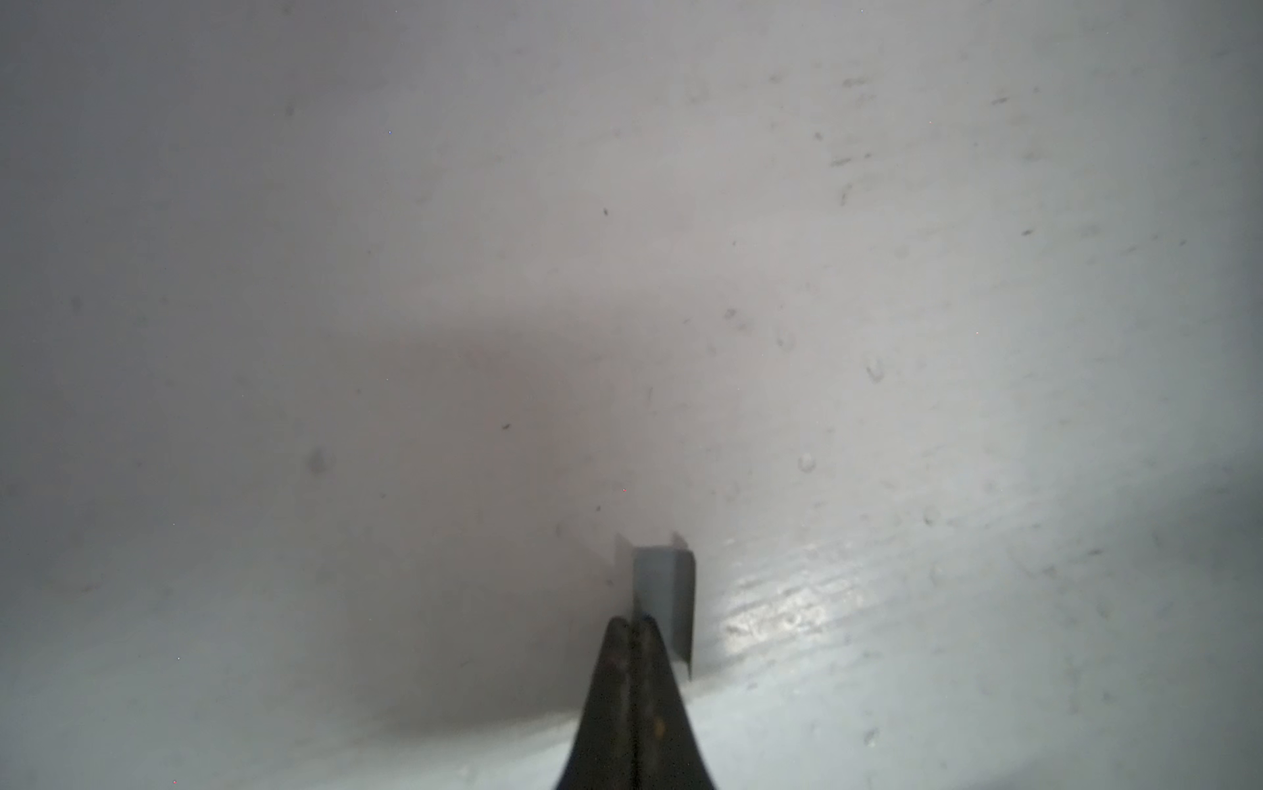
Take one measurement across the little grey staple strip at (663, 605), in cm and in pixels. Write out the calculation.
Actual size ≈ 1.4 cm
Edge pixels: (632, 605), (694, 605)
Size in the image = 694 - 632 = 62 px
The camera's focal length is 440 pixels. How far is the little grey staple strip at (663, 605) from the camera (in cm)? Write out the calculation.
Distance from the camera = focal length * actual size / size in the image = 440 * 1.4 / 62 = 9.9 cm
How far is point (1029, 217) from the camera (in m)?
0.094
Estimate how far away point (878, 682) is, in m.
0.099
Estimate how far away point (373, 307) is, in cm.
8.8
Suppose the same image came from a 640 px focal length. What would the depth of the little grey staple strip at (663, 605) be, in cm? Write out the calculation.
Distance from the camera = focal length * actual size / size in the image = 640 * 1.4 / 62 = 14.5 cm
